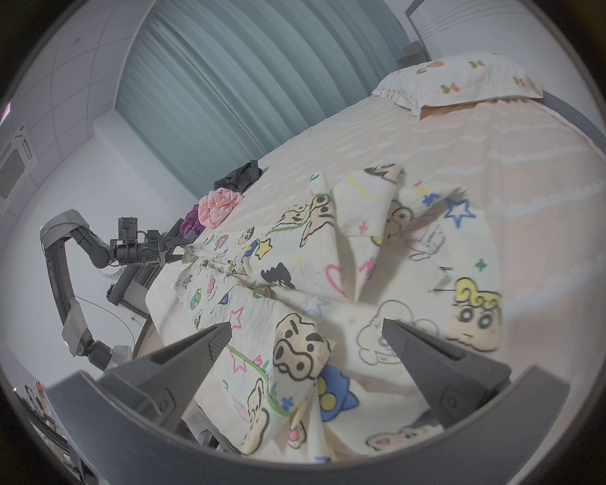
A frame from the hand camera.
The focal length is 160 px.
<question>Camera-to-pixel <334, 164> range? Reply in plain English.</question>
<answer>The estimated depth of pixel <334, 164> from the camera is 316 millimetres.</answer>
<question>What is the direct line distance between pixel <229, 213> and pixel <334, 164>? Reply in plain English.</question>
<answer>Taking depth into account, pixel <229, 213> and pixel <334, 164> are 454 millimetres apart.</answer>
<question>quick check: pixel <229, 213> or pixel <297, 325> closer to cam? Reply in plain English.</question>
<answer>For pixel <229, 213> versus pixel <297, 325>, closer to the camera is pixel <297, 325>.</answer>
